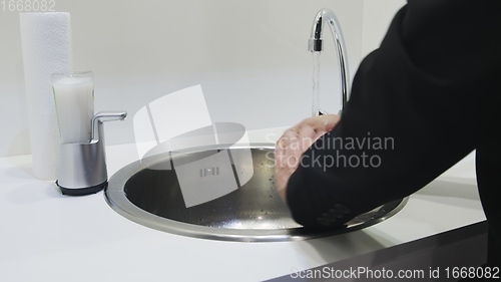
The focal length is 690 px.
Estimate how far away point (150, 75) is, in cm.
121.2
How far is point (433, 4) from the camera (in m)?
0.671
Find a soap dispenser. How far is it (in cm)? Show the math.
Location: (80, 134)
Endpoints: (75, 72), (85, 194)
Size in pixels = √((85 − 75)² + (194 − 72)²) = 122 px
Actual size ≈ 16.9 cm
Depth = focal length × actual size / size in pixels = 690 × 16.9 / 122 = 95.6 cm
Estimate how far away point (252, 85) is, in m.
1.323
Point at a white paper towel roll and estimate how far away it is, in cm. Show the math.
Location: (38, 82)
Endpoints: (42, 179), (46, 14)
Size in pixels = √((46 − 42)² + (179 − 14)²) = 165 px
Actual size ≈ 23.8 cm
Depth = focal length × actual size / size in pixels = 690 × 23.8 / 165 = 99.5 cm
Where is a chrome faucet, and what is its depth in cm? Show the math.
Location: (339, 47)
Endpoints: (320, 10), (342, 110)
Size in pixels = √((342 − 320)² + (110 − 10)²) = 102 px
Actual size ≈ 16.4 cm
Depth = focal length × actual size / size in pixels = 690 × 16.4 / 102 = 110.9 cm
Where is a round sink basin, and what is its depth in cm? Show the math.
Location: (215, 198)
Endpoints: (110, 183), (399, 210)
Size in pixels = √((399 − 110)² + (210 − 183)²) = 290 px
Actual size ≈ 49.6 cm
Depth = focal length × actual size / size in pixels = 690 × 49.6 / 290 = 118.0 cm
